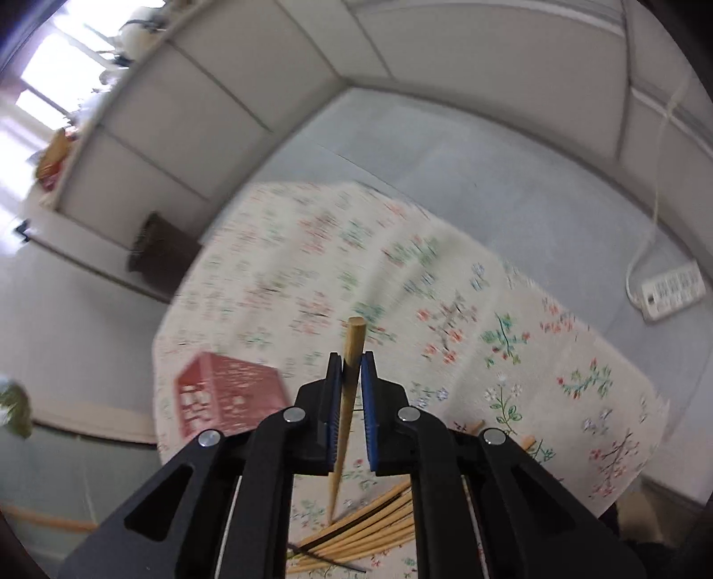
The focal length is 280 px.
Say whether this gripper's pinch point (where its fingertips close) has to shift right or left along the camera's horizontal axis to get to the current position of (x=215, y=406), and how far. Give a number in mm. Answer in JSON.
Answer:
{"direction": "left", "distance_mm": 115}

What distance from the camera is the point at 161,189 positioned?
88.5 centimetres

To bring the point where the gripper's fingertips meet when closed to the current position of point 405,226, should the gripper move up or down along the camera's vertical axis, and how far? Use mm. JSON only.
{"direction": "up", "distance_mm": 107}

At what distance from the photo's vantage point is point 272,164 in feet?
3.454

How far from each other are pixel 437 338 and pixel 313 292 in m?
0.154

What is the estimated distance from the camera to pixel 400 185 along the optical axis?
2.176ft

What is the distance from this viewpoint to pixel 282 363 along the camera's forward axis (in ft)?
0.994

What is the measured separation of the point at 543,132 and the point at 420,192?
36.3 centimetres

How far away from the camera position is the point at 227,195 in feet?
3.593

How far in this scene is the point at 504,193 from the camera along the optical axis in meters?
0.511

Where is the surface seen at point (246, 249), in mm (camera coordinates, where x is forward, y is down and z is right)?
(406, -72, -166)

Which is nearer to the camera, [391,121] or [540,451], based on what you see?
[540,451]

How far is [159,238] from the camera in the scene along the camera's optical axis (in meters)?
0.817

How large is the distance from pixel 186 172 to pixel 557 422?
1.288 meters

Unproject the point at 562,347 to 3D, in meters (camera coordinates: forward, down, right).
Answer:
(0.169, 0.042, 0.168)

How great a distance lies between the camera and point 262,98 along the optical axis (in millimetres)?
872

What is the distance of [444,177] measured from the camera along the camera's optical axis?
1.977 feet

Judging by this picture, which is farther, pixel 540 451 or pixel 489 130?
pixel 489 130

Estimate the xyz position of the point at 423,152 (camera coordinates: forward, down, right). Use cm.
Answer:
(66.3, -38.8, 19.6)

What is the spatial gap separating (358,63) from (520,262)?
2.972 feet

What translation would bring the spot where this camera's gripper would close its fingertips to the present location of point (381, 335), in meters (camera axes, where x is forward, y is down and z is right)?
(0.124, 0.001, 0.027)

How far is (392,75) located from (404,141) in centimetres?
29.4

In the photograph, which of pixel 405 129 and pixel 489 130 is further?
pixel 405 129

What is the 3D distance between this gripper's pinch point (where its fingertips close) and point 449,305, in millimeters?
135

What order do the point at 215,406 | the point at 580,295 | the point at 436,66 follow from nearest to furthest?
the point at 215,406, the point at 580,295, the point at 436,66

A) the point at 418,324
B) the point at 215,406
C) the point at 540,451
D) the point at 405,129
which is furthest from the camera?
the point at 405,129

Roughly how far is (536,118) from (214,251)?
745 millimetres
